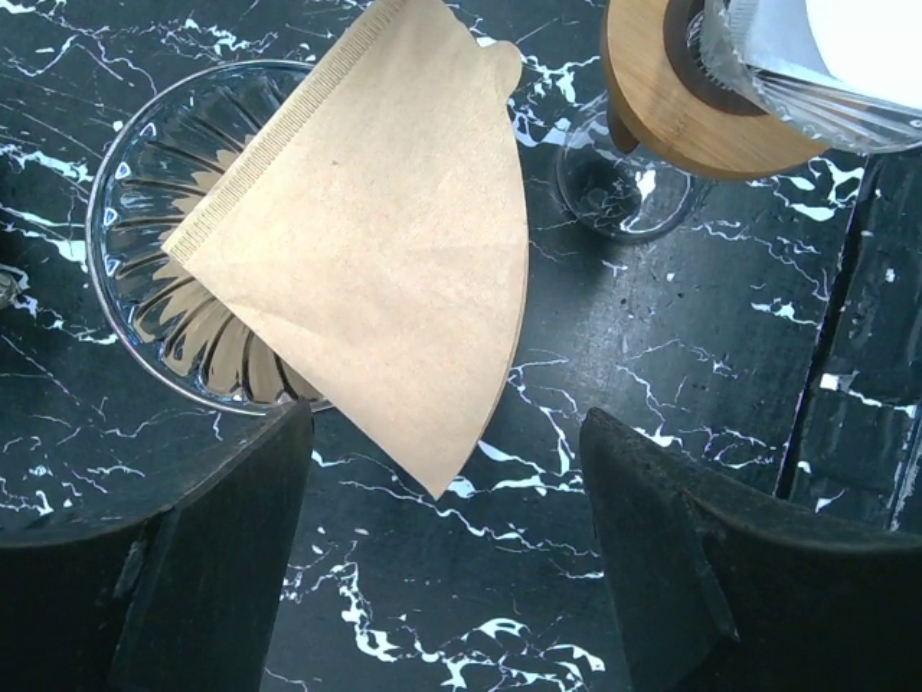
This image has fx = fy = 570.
From where the picture was taken, the brown paper coffee filter located at (363, 234) is about 164 millimeters away.
The sideways correction needed to align the end effector with the brown paper coffee filter located at (363, 234) is 24 millimeters to the left.
Measured along the approach axis, the fingertips are short of the round wooden collar located at (686, 118) by 106 millimeters.
For alignment with the round wooden collar located at (686, 118), the direction of travel is right.
